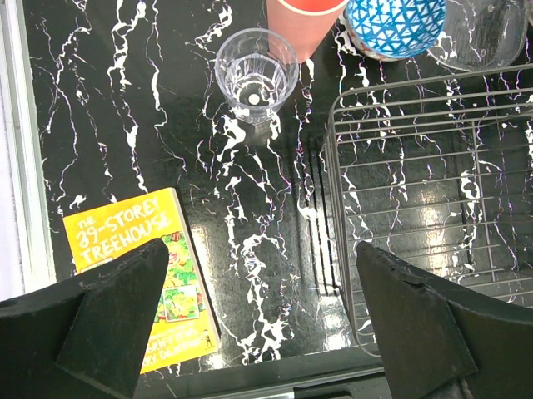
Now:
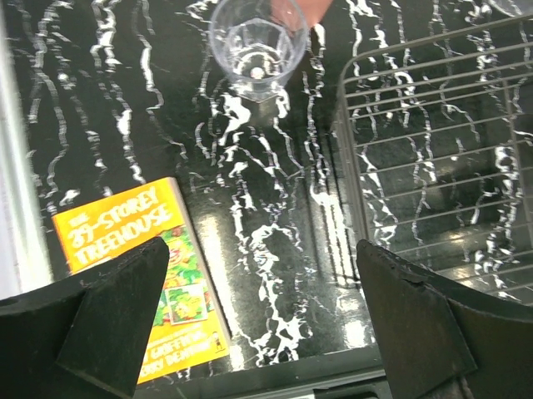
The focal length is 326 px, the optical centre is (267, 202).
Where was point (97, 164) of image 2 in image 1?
[105, 172]
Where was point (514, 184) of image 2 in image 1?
[476, 206]
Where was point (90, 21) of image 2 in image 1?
[105, 45]
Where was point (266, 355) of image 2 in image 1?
[251, 354]
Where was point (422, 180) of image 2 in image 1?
[396, 200]
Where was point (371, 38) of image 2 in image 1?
[355, 74]
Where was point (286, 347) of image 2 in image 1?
[269, 347]
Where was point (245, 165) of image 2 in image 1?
[239, 179]
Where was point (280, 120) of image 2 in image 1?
[272, 141]
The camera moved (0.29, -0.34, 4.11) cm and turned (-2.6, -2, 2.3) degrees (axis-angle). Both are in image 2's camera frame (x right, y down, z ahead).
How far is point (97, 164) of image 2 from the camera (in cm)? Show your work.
Match in image 1: (105, 172)
Lens distortion: small
With the camera's turn undone = (105, 172) rotated by (2.6, 2, -2.3) degrees = (117, 164)
Disparity in x = 117 - 97 = 20 px
Pixels from centre = 117 - 267 = -150 px
Depth = (focal length × move right - pixels from centre × move ahead) / disparity = (326 × 0.29 - (-150) × 4.11) / 20 = (94.54 - (-616.5)) / 20 = 711.04 / 20 = 35.6 cm
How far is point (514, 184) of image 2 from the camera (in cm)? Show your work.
Match in image 1: (476, 206)
Lens distortion: small
With the camera's turn undone = (476, 206) rotated by (2.6, 2, -2.3) degrees = (492, 182)
Disparity in x = 492 - 514 = -22 px
Pixels from centre = 492 - 267 = 225 px
Depth = (focal length × move right - pixels from centre × move ahead) / disparity = (326 × 0.29 - 225 × 4.11) / (-22) = (94.54 - 924.75) / (-22) = -830.21 / (-22) = 37.7 cm
